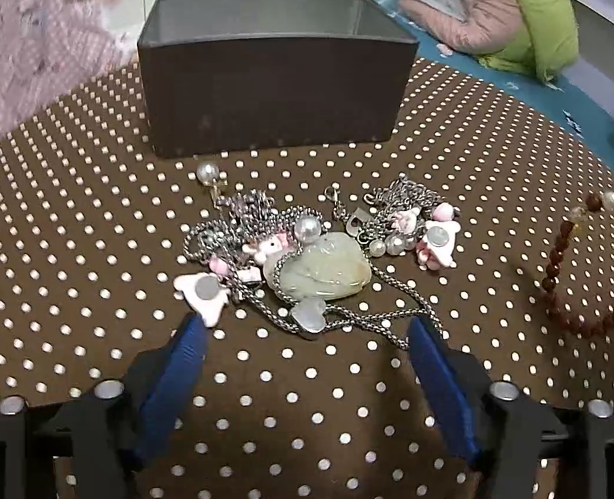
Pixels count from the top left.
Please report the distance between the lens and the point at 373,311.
Approximately 5.7 in
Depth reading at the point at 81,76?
Approximately 32.0 in
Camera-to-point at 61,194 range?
Approximately 6.4 in
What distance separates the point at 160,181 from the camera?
Approximately 6.8 in
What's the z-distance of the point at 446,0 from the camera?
Approximately 40.7 in
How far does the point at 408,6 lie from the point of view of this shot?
Approximately 45.1 in
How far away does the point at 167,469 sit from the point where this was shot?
Approximately 3.9 in
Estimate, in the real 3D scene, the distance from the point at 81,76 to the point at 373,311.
Approximately 42.9 in
